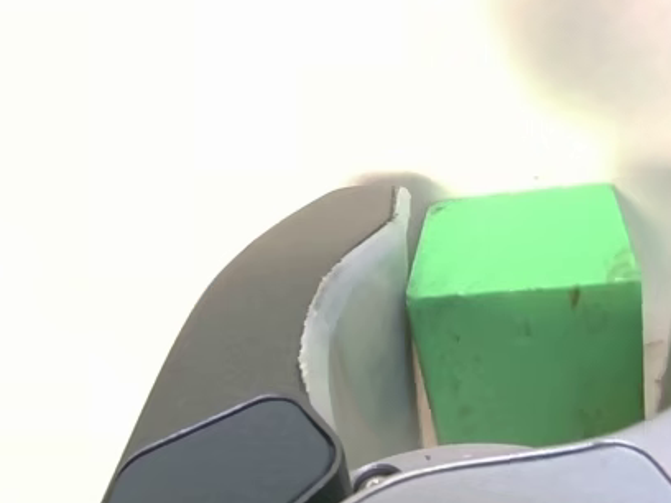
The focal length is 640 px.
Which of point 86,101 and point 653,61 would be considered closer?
point 653,61

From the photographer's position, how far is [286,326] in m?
0.08

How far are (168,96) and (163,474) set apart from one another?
0.09m

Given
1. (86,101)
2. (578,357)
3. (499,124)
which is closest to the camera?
(578,357)

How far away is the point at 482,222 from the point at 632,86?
0.123 feet

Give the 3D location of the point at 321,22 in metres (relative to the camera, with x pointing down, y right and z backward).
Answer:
(-0.044, -0.002, -0.123)

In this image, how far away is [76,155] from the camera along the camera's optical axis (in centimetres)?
15.3

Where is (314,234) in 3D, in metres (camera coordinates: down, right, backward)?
(-0.003, -0.003, -0.100)

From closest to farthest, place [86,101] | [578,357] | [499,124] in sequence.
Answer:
1. [578,357]
2. [499,124]
3. [86,101]

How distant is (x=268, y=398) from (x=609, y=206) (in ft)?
0.25

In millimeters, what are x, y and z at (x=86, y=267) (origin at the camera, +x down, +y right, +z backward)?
(4, -63, -169)

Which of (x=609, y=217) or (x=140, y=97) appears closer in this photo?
(x=609, y=217)

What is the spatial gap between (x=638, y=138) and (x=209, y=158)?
3.53 inches

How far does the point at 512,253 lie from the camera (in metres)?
0.11

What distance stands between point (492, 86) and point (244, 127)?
53 millimetres

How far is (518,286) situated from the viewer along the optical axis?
3.99 inches

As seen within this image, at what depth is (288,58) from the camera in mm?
129

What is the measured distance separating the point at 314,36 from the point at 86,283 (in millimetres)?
91

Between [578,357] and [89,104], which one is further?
[89,104]

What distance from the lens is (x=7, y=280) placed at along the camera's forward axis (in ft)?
0.59

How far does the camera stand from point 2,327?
189 millimetres

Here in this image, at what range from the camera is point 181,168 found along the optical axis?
0.15 metres

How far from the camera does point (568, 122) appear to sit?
0.395 ft
